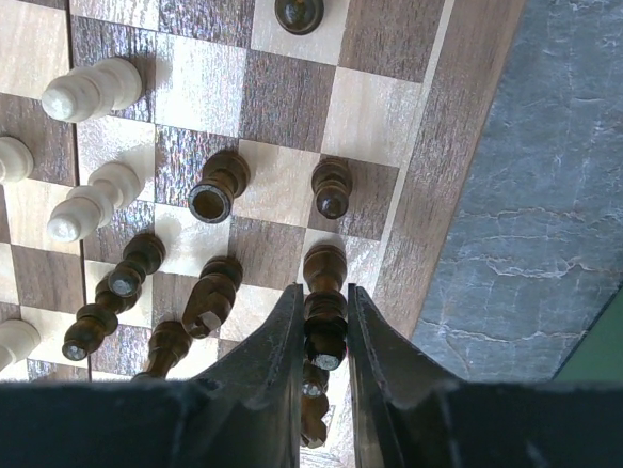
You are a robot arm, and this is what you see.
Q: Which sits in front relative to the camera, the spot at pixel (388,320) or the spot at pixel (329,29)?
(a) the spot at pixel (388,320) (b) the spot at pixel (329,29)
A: b
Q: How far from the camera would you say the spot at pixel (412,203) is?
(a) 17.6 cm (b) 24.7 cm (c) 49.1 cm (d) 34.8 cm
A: a
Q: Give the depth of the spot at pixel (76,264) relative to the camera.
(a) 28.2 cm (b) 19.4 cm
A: b
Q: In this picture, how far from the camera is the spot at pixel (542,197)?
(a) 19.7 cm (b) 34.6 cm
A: a
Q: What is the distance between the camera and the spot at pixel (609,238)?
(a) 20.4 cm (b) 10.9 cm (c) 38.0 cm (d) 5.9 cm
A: a
